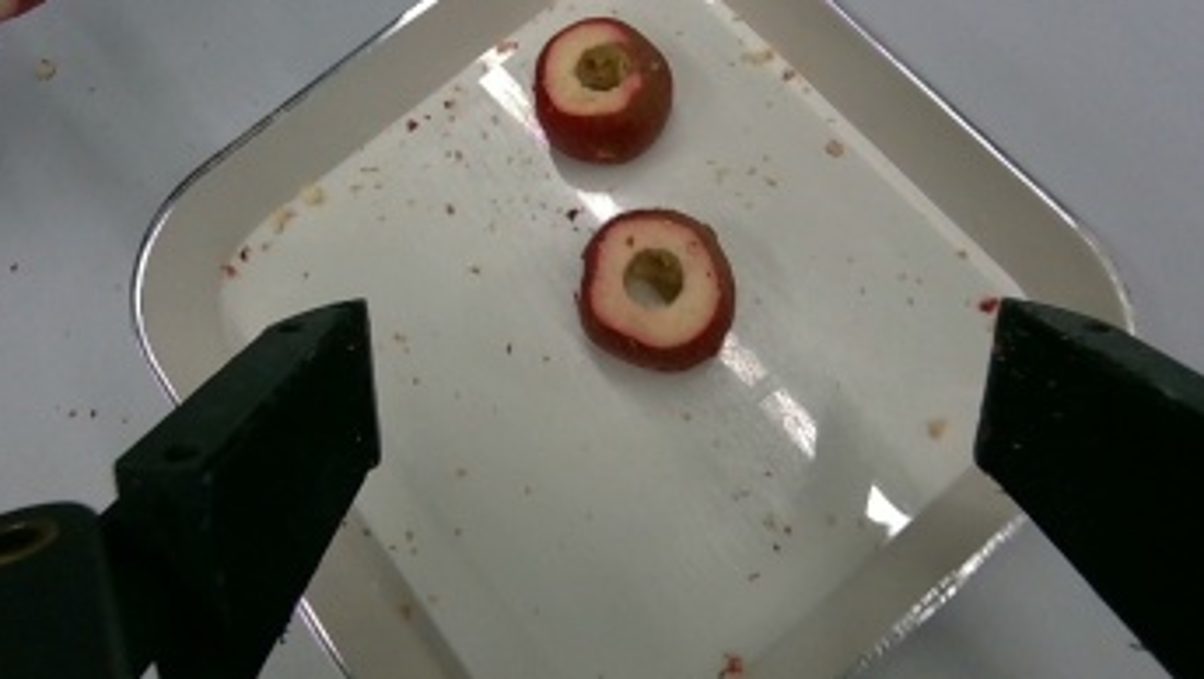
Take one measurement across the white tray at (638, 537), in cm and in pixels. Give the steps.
True size ≈ 15.0 cm
Opposite edges: (396, 27), (868, 657)
Size in pixels = sqrt((868 - 396)^2 + (657 - 27)^2) = 787 px
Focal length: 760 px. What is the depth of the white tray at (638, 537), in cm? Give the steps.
Depth = focal length * true size / size in pixels = 760 * 15.0 / 787 = 14.5 cm
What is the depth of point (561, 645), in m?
0.141
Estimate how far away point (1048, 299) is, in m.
0.145
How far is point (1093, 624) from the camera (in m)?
0.137
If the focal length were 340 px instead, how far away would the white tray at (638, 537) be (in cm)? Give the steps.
Depth = focal length * true size / size in pixels = 340 * 15.0 / 787 = 6.5 cm
